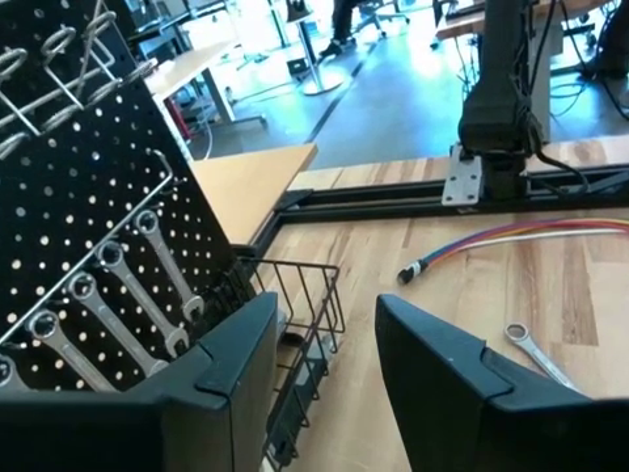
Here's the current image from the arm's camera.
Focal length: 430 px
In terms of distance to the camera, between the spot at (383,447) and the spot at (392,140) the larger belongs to the spot at (392,140).
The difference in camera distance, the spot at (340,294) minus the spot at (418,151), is -1.9 m.
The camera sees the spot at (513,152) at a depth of 0.6 m.
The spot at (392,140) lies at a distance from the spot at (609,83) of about 1.3 m.
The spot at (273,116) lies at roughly 3.9 m from the camera.
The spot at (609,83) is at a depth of 2.5 m.
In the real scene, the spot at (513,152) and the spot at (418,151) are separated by 2.0 m, point to point.
